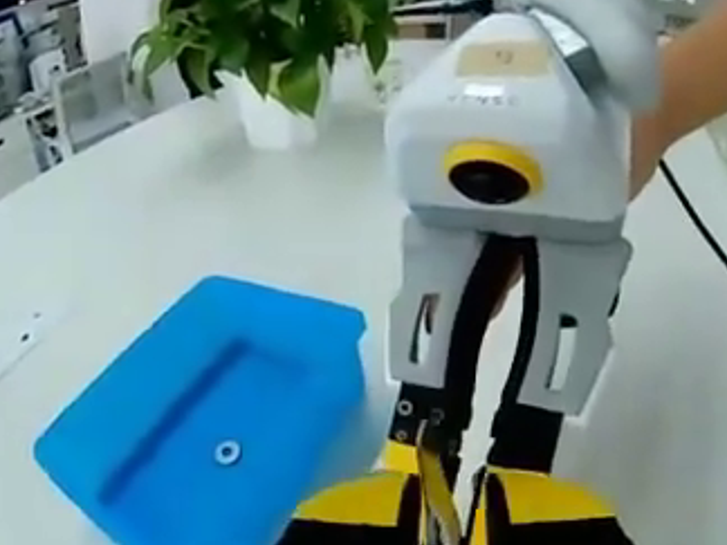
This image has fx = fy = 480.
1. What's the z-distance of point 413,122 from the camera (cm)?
approximately 12.0 cm
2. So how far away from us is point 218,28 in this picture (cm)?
approximately 51.7 cm
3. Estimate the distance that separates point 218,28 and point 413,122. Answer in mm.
approximately 516 mm
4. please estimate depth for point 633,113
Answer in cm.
approximately 12.1 cm
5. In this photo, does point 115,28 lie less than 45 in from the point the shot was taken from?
no
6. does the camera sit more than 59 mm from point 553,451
yes
